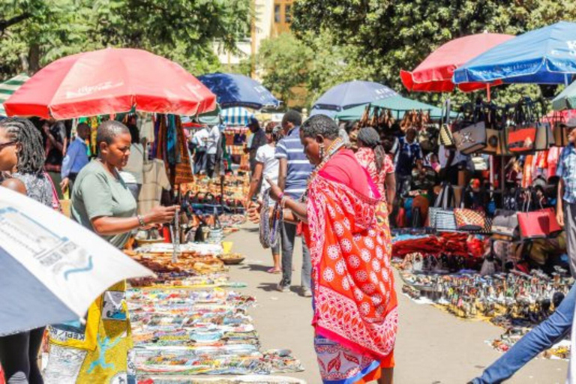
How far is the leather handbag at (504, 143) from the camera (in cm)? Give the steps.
Edges: (500, 130), (504, 155)
Actual size ~ 33.1 cm
Size in pixels = sqrt((504 - 500)**2 + (155 - 130)**2) = 25 px
Focal length ~ 910 px
Distance from the camera = focal length * actual size / size in pixels = 910 * 33.1 / 25 = 1204.8 cm
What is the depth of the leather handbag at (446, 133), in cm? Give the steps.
Edges: (442, 123), (448, 147)
Actual size ~ 34.1 cm
Size in pixels = sqrt((448 - 442)**2 + (147 - 123)**2) = 25 px
Distance from the camera = focal length * actual size / size in pixels = 910 * 34.1 / 25 = 1241.2 cm
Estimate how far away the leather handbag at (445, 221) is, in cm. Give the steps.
Edges: (434, 224), (456, 224)
Actual size ~ 28.3 cm
Size in pixels = 456 - 434 = 22 px
Distance from the camera = focal length * actual size / size in pixels = 910 * 28.3 / 22 = 1170.6 cm
